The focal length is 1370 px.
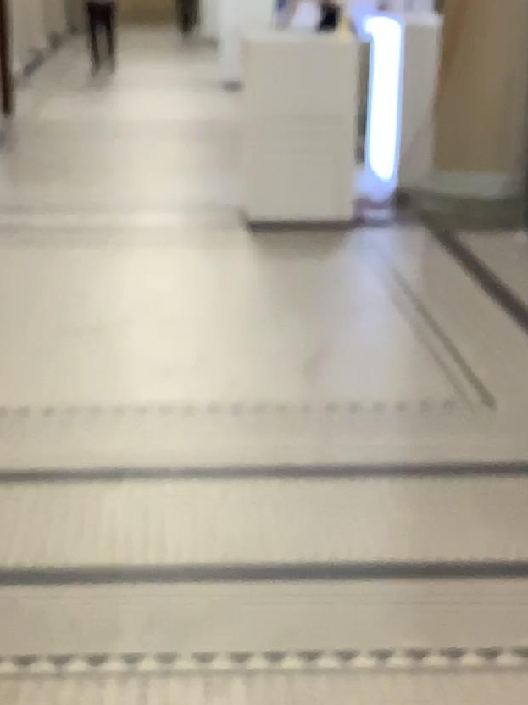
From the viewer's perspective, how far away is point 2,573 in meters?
3.34

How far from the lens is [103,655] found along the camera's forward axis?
2.94 meters

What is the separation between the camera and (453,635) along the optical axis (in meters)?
3.05

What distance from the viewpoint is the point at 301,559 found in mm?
3439

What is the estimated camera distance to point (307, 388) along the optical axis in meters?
4.77

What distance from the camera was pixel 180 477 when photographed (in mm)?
3990
